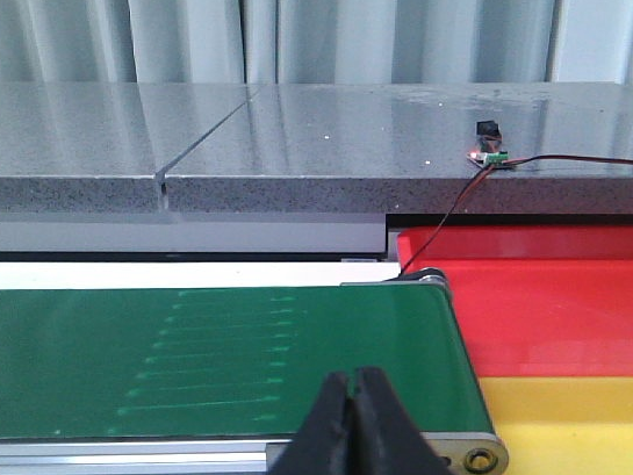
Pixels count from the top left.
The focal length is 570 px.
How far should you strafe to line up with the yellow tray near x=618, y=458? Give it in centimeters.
Around 15.5 cm right.
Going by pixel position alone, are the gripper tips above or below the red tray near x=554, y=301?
The gripper tips appear below the red tray near x=554, y=301 in the photo.
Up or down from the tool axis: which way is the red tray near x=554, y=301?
It's down in the gripper's frame.
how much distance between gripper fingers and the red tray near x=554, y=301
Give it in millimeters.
I'd put it at 443 mm.
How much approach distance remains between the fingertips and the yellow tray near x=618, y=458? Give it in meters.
0.184 m.
